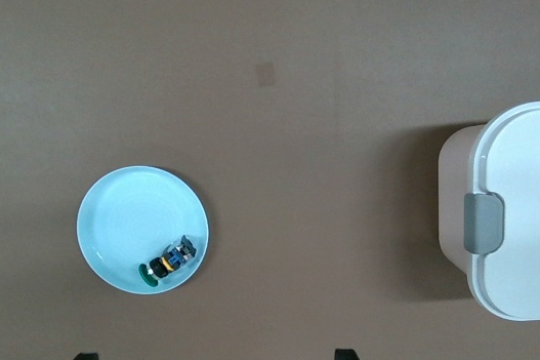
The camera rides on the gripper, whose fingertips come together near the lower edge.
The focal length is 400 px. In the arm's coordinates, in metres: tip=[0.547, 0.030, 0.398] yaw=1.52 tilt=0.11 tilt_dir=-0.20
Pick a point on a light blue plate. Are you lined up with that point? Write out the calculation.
Light blue plate: at (140, 208)
Going straight down, the gripper lands at: (242, 196)
Error right in the image ≈ -0.145 m
Error up in the image ≈ -0.013 m
Image right, in the arm's axes = (cos(yaw), sin(yaw)) = (cos(1.52), sin(1.52)) = (0.051, 0.999)
Image up, in the arm's axes = (-sin(yaw), cos(yaw)) = (-0.999, 0.051)
Move = error right × image right + error up × image up = -0.145 × (0.051, 0.999) + (-0.013) × (-0.999, 0.051) = (0.006, -0.146) m
Goal = tip + move = (0.547, 0.030) + (0.006, -0.146) = (0.553, -0.116) m
Distance to move = √(0.006² + (-0.146)²) = 0.146 m
Lined up (within 0.02 m)? 0.146 ≥ 0.02, so no
